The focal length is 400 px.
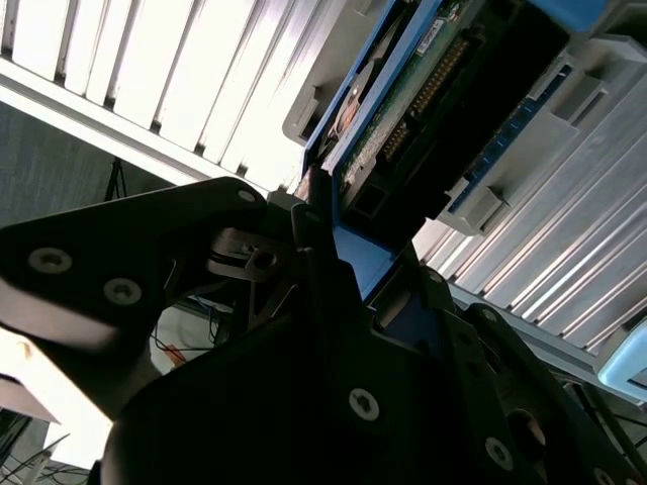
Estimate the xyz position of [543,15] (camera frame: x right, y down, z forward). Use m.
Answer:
(0.052, -0.053, 0.093)

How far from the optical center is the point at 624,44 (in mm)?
262

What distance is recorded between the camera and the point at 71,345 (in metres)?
0.065

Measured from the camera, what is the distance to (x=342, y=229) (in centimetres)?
12.6

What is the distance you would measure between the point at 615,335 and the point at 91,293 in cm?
51.6

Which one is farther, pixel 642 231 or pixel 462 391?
pixel 642 231

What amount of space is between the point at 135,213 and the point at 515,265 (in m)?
0.395

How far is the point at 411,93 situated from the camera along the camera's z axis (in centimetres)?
11.1

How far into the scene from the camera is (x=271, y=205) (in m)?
0.116

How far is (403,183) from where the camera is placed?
0.392 feet

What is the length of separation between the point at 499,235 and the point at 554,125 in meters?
0.110

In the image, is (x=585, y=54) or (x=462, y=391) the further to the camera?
(x=585, y=54)

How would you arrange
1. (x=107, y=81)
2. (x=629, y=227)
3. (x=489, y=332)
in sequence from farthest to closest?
(x=629, y=227) → (x=107, y=81) → (x=489, y=332)

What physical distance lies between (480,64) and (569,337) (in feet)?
1.493

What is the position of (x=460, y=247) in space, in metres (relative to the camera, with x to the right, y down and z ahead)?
(0.136, 0.006, 0.392)

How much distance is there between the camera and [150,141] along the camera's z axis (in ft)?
1.120

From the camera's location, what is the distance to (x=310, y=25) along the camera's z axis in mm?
293

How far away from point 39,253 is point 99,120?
1.035 ft

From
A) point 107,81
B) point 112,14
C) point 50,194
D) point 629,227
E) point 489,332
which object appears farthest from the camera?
point 50,194

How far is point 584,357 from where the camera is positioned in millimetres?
466

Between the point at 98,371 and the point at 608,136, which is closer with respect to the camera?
the point at 98,371

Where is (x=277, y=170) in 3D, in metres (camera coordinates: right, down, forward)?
(-0.039, -0.062, 0.354)

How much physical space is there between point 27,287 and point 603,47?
363 millimetres
